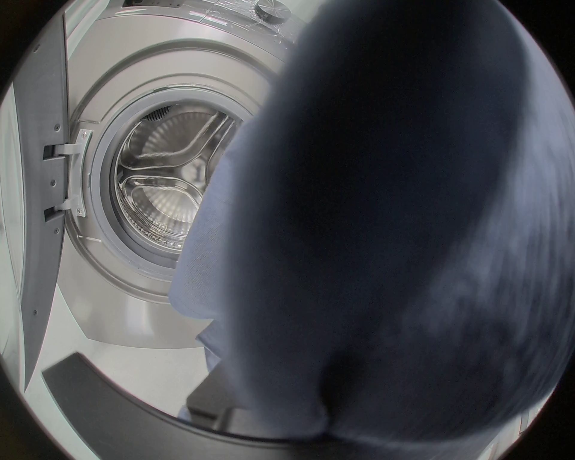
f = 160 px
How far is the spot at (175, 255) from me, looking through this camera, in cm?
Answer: Measured from the camera, the spot at (175, 255) is 28.6 centimetres away.
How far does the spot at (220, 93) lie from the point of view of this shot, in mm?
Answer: In this image, the depth of the spot at (220, 93) is roughly 162 millimetres.
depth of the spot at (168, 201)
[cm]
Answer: The range from the camera to the spot at (168, 201) is 42.1 centimetres.
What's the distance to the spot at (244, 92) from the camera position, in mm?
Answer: From the lens, the spot at (244, 92) is about 180 millimetres away.
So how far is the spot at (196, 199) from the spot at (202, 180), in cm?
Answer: The spot at (202, 180) lies at a distance from the spot at (196, 199) of about 6.9 centimetres.
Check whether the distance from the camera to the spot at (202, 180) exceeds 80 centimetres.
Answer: no
